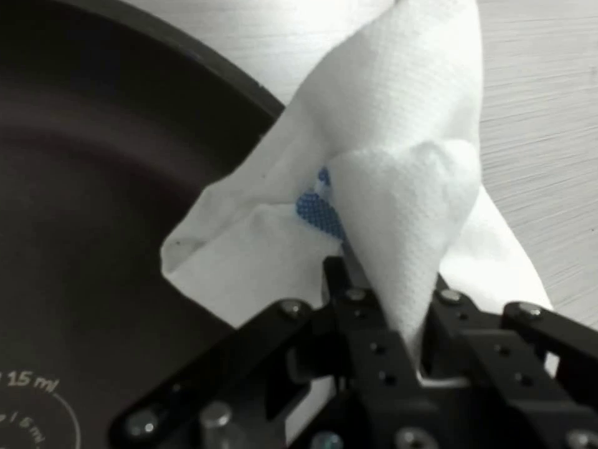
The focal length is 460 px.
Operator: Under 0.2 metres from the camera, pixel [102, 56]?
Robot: yep
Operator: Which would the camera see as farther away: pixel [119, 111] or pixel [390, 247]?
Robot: pixel [119, 111]
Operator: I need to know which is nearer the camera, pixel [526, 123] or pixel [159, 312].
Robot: pixel [159, 312]
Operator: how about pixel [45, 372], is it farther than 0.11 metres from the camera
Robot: yep
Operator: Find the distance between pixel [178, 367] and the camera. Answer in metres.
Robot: 0.209 metres
